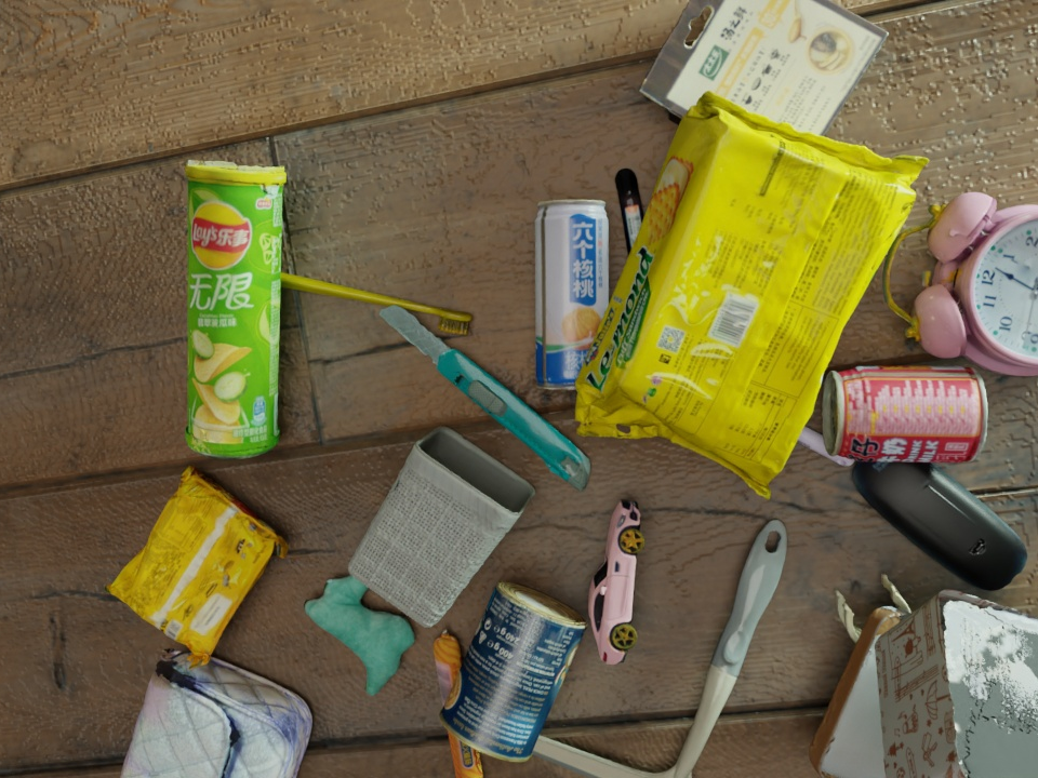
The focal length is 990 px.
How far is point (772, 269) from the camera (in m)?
0.62
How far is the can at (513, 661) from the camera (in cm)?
73.8
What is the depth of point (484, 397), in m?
0.75
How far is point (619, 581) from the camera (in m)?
0.72
